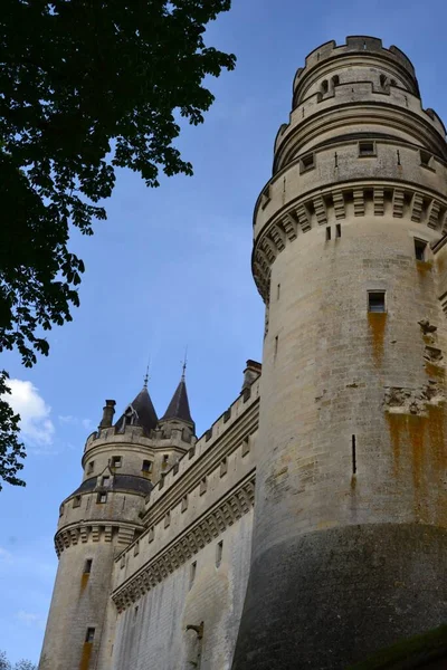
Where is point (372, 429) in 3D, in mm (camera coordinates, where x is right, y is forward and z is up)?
(2906, 13883, -1839)

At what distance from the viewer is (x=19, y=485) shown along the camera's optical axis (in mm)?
14789

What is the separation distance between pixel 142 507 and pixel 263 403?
56.9ft

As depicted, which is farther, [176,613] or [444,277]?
[176,613]

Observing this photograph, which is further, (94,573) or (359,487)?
(94,573)

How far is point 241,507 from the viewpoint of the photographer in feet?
65.9

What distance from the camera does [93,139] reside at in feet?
31.9

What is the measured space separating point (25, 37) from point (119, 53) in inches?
47.0

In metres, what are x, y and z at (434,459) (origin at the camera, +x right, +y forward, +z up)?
(3.99, 13.52, -2.36)

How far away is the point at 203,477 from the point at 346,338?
10.9 metres

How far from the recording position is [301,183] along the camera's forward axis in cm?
1820

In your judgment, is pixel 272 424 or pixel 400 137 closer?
pixel 272 424

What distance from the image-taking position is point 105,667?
29.2m

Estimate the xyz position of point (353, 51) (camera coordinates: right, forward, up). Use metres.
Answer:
(4.13, 22.61, 8.99)

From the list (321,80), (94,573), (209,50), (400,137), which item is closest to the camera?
(209,50)

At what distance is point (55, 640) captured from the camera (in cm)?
3020

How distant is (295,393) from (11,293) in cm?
698

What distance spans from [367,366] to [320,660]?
5765 mm

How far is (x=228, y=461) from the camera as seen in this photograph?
22359 mm

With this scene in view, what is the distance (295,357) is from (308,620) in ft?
19.3

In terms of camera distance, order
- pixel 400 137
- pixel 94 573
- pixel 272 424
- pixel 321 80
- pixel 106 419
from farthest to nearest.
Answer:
1. pixel 106 419
2. pixel 94 573
3. pixel 321 80
4. pixel 400 137
5. pixel 272 424

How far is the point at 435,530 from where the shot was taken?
12.6 m

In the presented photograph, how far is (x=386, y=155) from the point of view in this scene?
17.5 meters
